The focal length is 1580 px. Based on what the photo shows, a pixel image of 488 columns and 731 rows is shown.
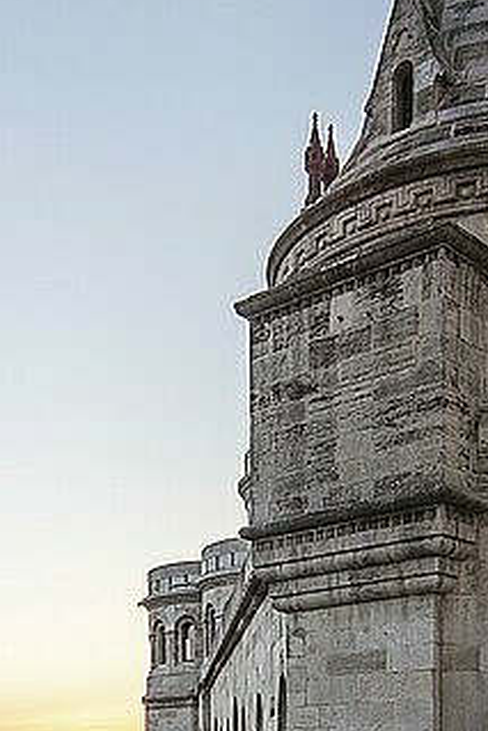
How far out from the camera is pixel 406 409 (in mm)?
14154

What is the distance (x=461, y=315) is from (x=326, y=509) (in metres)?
2.23

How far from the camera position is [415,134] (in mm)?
16060

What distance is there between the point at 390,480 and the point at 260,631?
640 cm

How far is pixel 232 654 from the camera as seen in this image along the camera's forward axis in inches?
1104

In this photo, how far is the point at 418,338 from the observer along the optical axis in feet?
46.6

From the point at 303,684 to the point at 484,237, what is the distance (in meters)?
4.48

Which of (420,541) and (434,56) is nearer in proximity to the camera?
(420,541)

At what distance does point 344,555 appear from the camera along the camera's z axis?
568 inches

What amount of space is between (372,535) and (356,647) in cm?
103

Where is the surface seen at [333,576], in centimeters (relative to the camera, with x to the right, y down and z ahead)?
(82, 193, 1461)

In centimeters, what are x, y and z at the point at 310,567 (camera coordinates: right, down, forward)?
(62, 187, 1484)

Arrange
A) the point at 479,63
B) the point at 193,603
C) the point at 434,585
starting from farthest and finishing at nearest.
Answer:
the point at 193,603 > the point at 479,63 > the point at 434,585

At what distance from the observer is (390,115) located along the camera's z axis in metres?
16.8

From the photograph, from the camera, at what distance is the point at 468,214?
49.2ft

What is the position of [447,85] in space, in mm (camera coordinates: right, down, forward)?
(2097, -2874, 16232)

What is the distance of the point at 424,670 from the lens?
535 inches

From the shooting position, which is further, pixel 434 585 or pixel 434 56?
pixel 434 56

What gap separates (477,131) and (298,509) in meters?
4.06

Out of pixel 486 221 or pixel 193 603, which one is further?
pixel 193 603

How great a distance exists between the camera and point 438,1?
17.0 m

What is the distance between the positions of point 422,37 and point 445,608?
6.22 metres

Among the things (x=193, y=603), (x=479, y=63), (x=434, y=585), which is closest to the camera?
(x=434, y=585)
